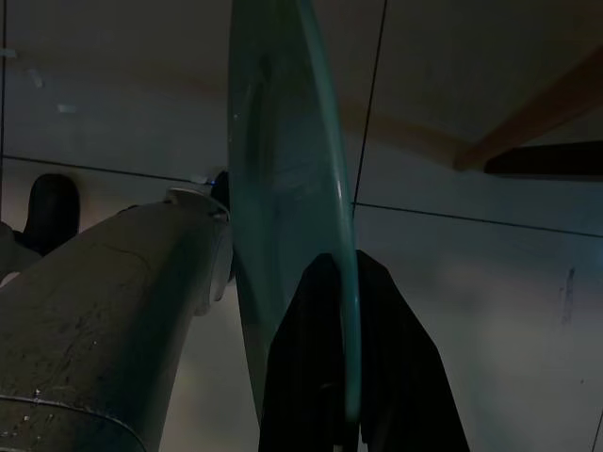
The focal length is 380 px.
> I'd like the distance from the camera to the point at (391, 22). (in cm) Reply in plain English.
From the lens, the point at (391, 22) is about 63.7 centimeters away.
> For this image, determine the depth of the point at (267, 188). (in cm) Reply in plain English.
In this image, the depth of the point at (267, 188) is roughly 17.0 centimeters.
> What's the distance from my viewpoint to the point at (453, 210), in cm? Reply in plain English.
Relative to the camera, the point at (453, 210) sits at a depth of 68.1 centimeters.
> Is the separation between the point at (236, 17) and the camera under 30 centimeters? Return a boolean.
true
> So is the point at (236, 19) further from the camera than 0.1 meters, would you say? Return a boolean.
true
